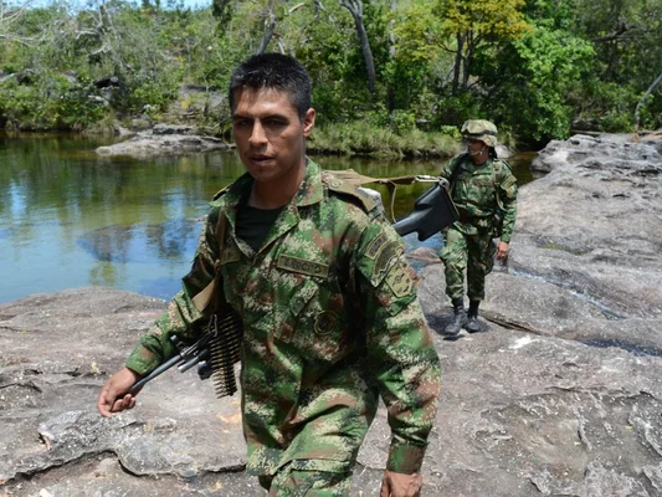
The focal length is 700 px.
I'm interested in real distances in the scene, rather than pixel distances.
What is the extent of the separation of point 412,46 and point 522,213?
14909mm

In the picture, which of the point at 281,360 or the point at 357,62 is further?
the point at 357,62

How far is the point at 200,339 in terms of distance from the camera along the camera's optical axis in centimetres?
239

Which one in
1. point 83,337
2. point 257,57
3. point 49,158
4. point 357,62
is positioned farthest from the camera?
point 357,62

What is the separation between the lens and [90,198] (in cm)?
1468

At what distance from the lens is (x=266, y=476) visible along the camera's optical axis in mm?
2160

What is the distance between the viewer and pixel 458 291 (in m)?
5.88

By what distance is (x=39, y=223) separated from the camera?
12106 mm

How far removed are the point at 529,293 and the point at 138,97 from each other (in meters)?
30.3

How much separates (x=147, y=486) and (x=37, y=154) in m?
22.3

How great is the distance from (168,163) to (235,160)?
2247mm

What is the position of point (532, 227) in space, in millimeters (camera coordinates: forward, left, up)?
(10489, -3007, 306)

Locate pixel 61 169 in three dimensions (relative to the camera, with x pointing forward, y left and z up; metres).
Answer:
(19.34, 7.49, 2.19)

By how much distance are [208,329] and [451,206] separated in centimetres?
145

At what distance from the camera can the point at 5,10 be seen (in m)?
9.08

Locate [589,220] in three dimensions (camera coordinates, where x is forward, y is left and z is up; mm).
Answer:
(10608, -3901, 422)

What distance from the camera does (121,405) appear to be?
2.30 metres

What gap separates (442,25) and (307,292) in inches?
914

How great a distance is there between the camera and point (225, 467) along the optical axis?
11.1ft

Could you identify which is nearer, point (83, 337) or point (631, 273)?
point (83, 337)

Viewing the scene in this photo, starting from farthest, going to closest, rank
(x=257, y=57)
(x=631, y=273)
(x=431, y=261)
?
1. (x=431, y=261)
2. (x=631, y=273)
3. (x=257, y=57)

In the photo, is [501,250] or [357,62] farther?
[357,62]

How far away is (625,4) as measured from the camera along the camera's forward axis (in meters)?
29.0
